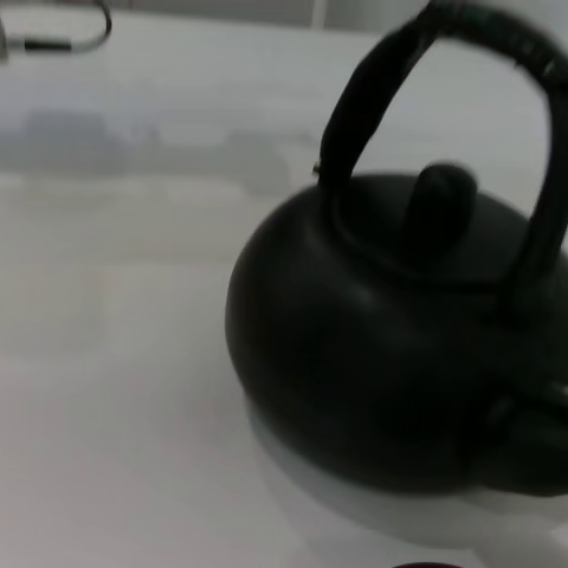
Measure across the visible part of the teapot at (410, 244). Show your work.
Real span ≈ 15.3 cm
Edges: (383, 41), (443, 492)
Span in the image = √((443 - 383)² + (492 - 41)²) = 455 px
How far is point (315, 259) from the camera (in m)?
0.237
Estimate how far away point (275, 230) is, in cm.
25.8
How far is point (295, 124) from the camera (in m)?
0.512
